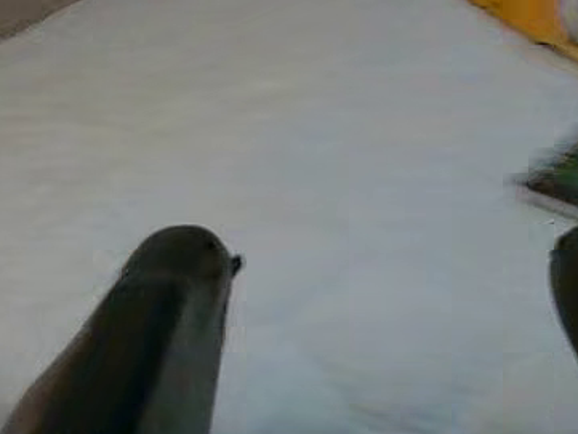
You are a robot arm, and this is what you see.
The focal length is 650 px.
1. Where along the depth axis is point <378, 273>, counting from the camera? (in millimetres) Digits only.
402
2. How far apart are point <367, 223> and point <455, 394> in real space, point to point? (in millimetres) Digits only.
151
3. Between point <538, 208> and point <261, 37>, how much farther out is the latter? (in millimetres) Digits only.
468
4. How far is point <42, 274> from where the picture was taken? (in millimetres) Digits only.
499
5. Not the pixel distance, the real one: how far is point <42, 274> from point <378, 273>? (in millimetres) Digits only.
258
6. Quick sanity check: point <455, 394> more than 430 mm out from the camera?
no
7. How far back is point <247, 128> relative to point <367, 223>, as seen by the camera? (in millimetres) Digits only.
184
